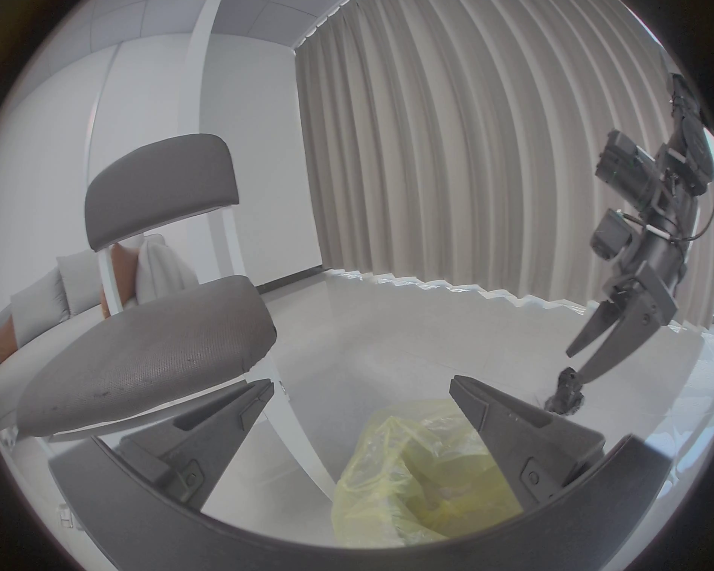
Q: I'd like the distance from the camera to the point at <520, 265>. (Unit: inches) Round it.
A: I'd say 35 inches.
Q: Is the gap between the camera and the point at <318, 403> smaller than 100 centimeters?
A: yes
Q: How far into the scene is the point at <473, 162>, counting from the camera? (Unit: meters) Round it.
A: It's roughly 0.93 meters from the lens.
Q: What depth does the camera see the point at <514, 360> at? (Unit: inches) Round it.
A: I'd estimate 22 inches.
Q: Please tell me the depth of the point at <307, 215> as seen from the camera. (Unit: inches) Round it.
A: The depth is 77 inches.
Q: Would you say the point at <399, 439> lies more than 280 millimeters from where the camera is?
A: no
